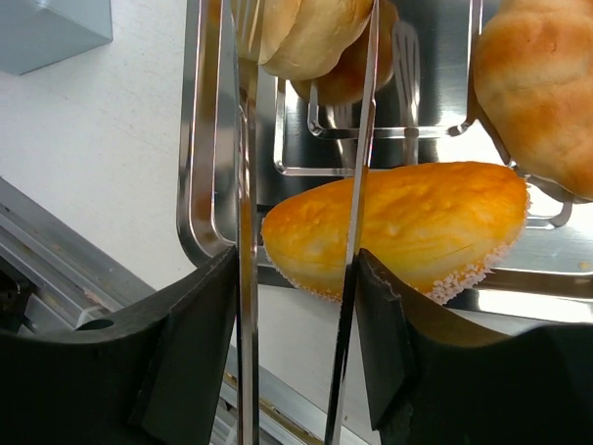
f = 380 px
In centimetres, how far is the croissant from the fingertips along x, y and z, given camera axes x right, y up, z backward? Positive values mean it lies in that axis's positive direction from the fingertips. 9.8, 6.7, 0.5
Express the bun's location in a fingertip-centered frame whose axes match the camera (x right, y up, z backward). Units: centimetres. 0.6, 9.9, -0.7
In centimetres, how far is the orange pastry from the fingertips along x, y and z, given camera axes x right, y up, z backward? Positive values mean it lies in that axis's positive direction from the fingertips. 4.7, 1.1, 0.5
